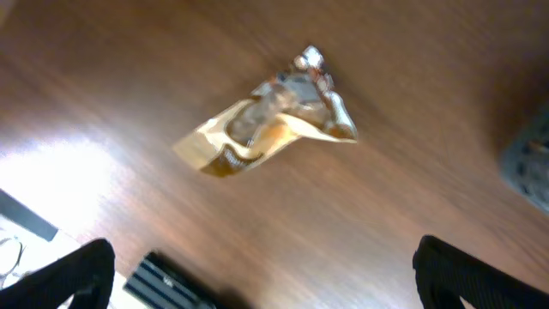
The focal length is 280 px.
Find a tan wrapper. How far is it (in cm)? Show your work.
Pixel: (292, 110)
Edges: (218, 176), (334, 92)
Size in pixels = sqrt((334 - 218)^2 + (176 - 92)^2) = 143 px
Real size ≈ 17.4 cm
Depth = focal length * real size / size in pixels = 280 * 17.4 / 143 = 34.1 cm
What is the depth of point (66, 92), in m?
0.39
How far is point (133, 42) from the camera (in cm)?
38.2
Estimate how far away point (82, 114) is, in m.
0.40
